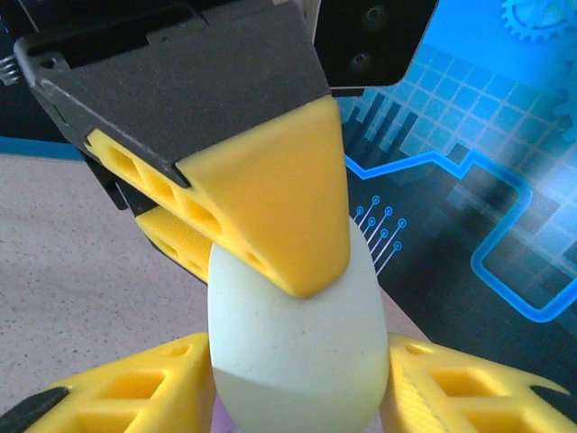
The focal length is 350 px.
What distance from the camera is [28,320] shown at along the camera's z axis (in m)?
0.360

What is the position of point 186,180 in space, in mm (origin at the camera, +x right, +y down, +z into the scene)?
(-18, -7, 61)

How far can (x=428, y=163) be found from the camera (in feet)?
1.997

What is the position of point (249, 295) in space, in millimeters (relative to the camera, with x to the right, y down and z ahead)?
(-9, 17, 80)

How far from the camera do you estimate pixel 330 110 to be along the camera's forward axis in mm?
66

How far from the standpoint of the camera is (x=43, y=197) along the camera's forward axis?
517mm

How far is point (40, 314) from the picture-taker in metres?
0.370

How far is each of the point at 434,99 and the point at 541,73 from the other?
15.6 centimetres

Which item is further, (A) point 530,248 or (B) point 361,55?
(A) point 530,248

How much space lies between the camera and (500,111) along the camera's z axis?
520 mm

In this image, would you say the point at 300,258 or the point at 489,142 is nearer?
the point at 300,258

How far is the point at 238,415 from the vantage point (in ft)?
0.254

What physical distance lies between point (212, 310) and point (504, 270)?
0.554 metres

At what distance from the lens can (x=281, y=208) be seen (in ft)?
0.217

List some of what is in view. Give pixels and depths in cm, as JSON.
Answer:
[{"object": "pale mint-white charging case", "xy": [288, 360], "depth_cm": 7.6}]

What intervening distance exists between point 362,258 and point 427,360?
27mm

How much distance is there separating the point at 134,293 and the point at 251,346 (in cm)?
41.4

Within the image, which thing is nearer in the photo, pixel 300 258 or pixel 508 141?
pixel 300 258
